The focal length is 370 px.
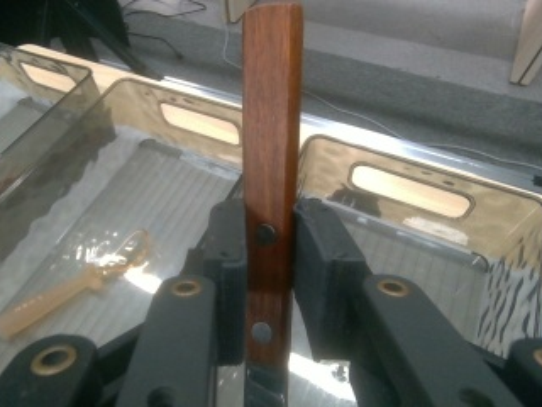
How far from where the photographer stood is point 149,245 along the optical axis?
0.306 meters

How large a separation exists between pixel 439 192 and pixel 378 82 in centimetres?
133.8

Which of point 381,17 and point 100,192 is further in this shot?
point 381,17

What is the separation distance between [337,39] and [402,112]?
1.667 ft

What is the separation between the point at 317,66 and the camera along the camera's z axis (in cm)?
154.8

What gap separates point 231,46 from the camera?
5.363 ft

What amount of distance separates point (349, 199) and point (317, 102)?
3.860 ft

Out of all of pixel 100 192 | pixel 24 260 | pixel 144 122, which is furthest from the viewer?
pixel 144 122

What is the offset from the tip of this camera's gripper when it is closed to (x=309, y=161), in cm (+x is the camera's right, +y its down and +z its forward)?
(3.1, -3.9, 18.2)

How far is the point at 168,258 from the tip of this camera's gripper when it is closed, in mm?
209

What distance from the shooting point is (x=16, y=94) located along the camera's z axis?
0.411 metres

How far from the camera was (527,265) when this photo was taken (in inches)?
9.13

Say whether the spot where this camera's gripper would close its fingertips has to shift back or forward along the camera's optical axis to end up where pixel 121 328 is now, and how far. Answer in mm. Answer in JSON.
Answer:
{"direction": "forward", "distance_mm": 155}

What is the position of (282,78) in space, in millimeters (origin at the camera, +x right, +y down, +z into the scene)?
(2, -27, 80)

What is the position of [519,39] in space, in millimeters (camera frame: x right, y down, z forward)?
(1025, -680, 1624)

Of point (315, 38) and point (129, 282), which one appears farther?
point (315, 38)

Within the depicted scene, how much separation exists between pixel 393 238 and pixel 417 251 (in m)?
0.020

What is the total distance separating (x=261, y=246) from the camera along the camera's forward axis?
0.087 metres

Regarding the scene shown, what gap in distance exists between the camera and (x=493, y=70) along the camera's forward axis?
1521 millimetres

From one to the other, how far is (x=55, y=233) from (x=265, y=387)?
0.289 m

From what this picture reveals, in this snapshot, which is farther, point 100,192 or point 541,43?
point 541,43

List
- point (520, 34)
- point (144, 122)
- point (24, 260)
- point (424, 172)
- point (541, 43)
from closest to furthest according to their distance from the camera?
point (424, 172) < point (24, 260) < point (144, 122) < point (541, 43) < point (520, 34)

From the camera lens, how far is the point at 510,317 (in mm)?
227

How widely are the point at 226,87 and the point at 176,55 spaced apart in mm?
327

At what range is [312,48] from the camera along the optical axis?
1619 mm

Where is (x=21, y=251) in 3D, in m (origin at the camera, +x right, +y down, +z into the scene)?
(-0.202, 0.039, 0.278)

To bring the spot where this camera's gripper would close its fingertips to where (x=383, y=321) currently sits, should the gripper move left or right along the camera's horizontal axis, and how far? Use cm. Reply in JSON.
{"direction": "right", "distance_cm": 2.0}
